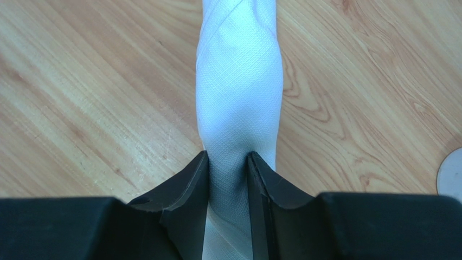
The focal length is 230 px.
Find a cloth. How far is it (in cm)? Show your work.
Pixel: (239, 60)
Edge pixels: (199, 130), (277, 130)
Size in the image = 277 − 199 = 78 px
Actual size ≈ 4.7 cm
Depth = focal length × actual size / size in the image = 230 × 4.7 / 78 = 13.9 cm
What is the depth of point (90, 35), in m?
0.160
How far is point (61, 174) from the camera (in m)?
0.156
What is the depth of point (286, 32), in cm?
17.4
